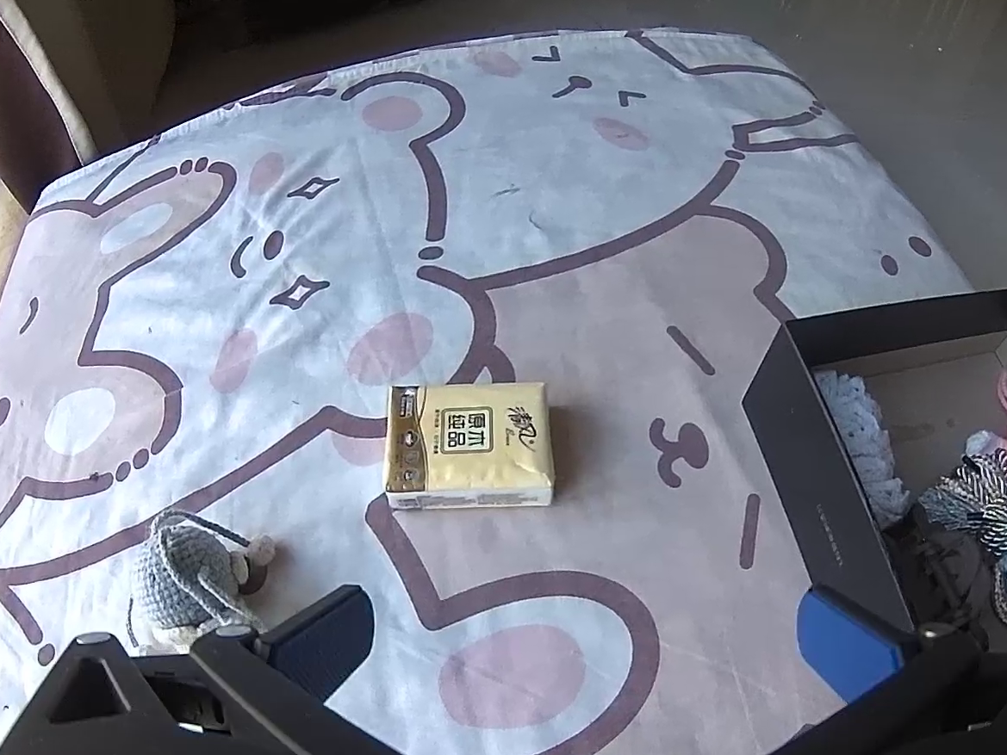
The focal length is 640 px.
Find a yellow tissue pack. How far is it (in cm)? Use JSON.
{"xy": [459, 445], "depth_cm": 27.8}
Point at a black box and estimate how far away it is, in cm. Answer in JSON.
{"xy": [929, 360], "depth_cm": 34.0}
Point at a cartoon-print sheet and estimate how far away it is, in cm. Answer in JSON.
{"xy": [603, 216], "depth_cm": 38.5}
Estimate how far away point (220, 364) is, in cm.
32.4
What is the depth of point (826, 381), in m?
0.287
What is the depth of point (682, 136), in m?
0.433
